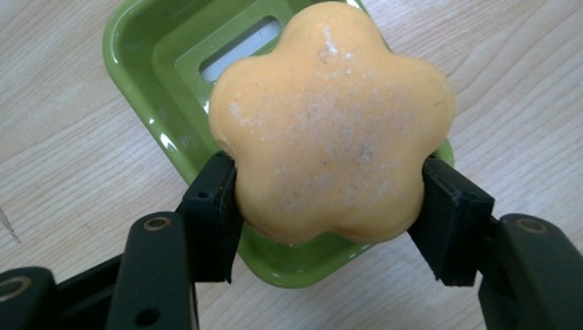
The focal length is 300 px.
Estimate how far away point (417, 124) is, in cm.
7.5
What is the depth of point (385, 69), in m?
0.073
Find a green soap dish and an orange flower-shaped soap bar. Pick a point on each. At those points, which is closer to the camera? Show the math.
Green soap dish: at (171, 39), depth ≈ 13.0 cm
Orange flower-shaped soap bar: at (333, 110), depth ≈ 7.3 cm
Compare the depths: 7.3 < 13.0
Closer to the camera: orange flower-shaped soap bar
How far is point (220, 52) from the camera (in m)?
0.136
